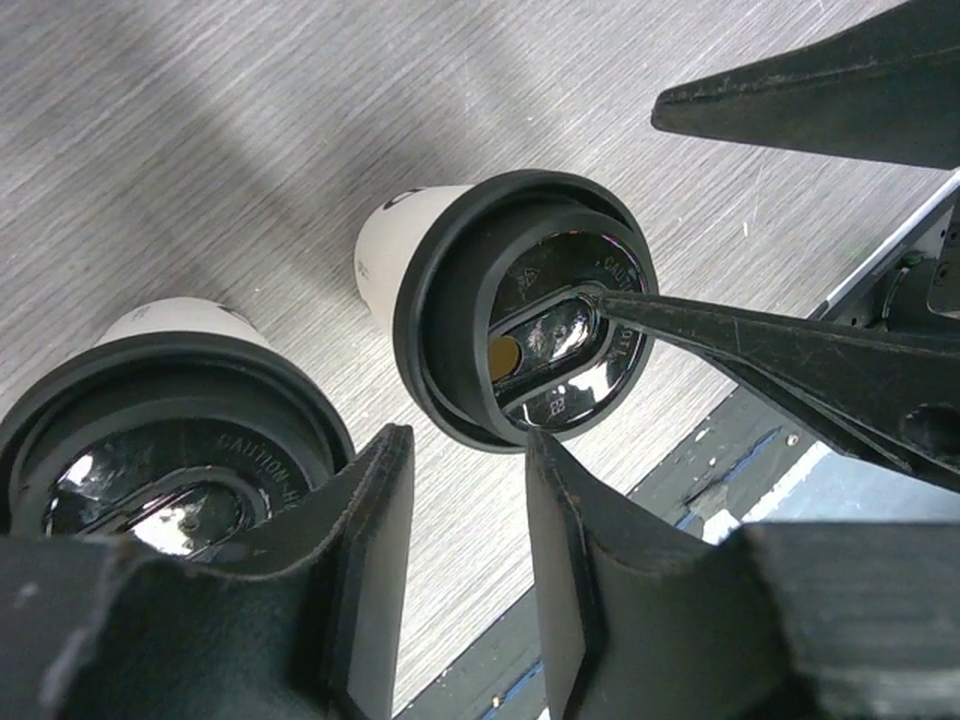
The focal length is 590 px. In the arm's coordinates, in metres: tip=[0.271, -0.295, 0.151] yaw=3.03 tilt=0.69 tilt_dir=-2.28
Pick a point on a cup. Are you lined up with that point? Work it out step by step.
Cup: at (482, 278)
Spot straight below the gripper: (436, 405)
Offset right in the image ≈ 0.008 m
Offset up in the image ≈ 0.037 m
Image right, in the arm's axes = (cos(yaw), sin(yaw)) = (cos(3.03), sin(3.03)) = (-0.994, 0.111)
Image up, in the arm's axes = (-sin(yaw), cos(yaw)) = (-0.111, -0.994)
Move = offset right × image right + offset up × image up = 0.008 × (-0.994, 0.111) + 0.037 × (-0.111, -0.994) = (-0.012, -0.036) m
Target = tip + move = (0.271, -0.295) + (-0.012, -0.036) = (0.259, -0.331) m
Distance to move = √((-0.012)² + (-0.036)²) = 0.038 m
Lined up (within 0.02 m)? 0.038 ≥ 0.02, so no
